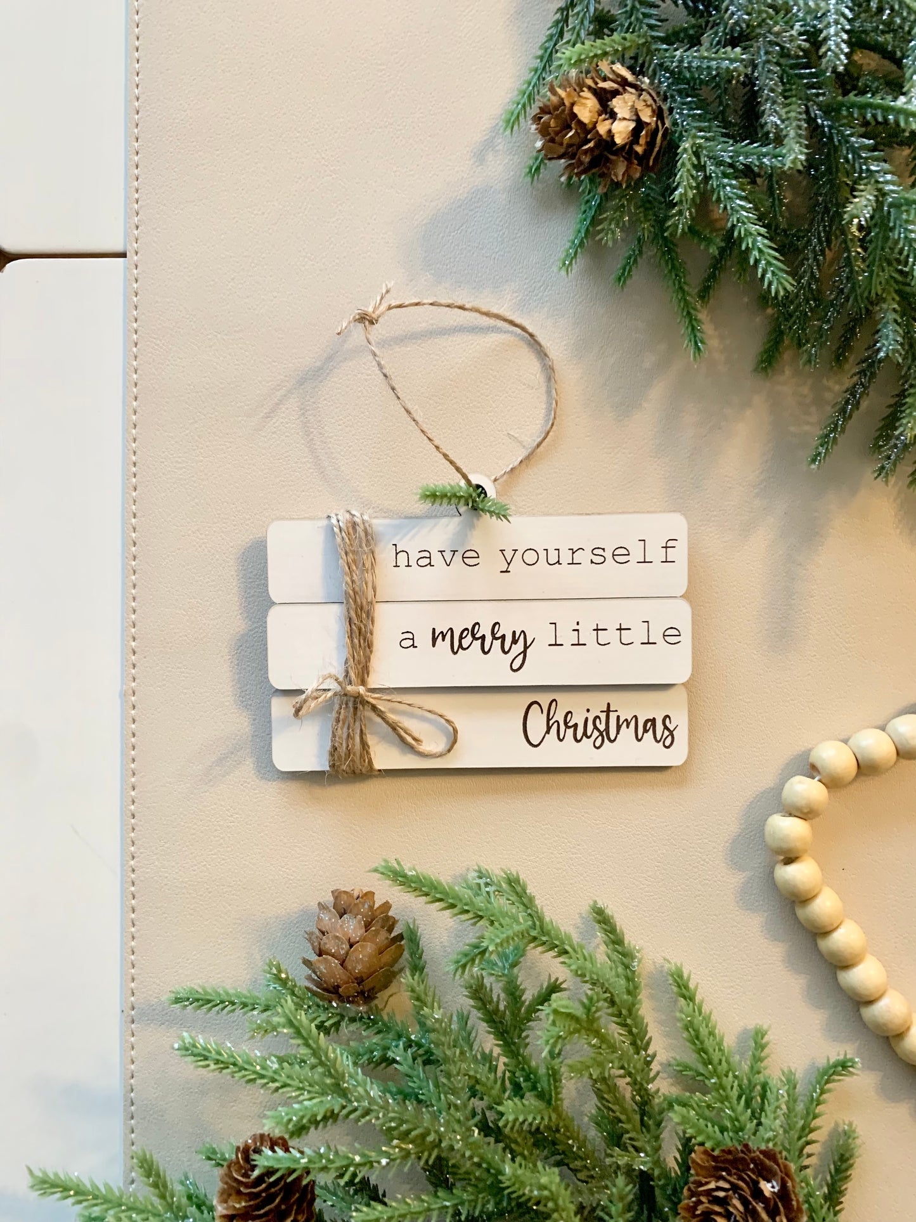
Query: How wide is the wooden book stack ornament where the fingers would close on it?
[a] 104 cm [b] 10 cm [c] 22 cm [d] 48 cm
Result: [b] 10 cm
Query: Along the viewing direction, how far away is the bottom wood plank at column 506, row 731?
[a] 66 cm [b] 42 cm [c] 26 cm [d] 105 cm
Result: [c] 26 cm
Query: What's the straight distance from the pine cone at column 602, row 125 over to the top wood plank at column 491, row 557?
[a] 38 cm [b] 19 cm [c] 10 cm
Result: [c] 10 cm
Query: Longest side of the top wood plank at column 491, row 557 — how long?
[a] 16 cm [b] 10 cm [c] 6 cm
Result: [b] 10 cm
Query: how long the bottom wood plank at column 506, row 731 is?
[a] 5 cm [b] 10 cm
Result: [b] 10 cm
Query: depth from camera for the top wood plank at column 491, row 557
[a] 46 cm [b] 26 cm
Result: [b] 26 cm
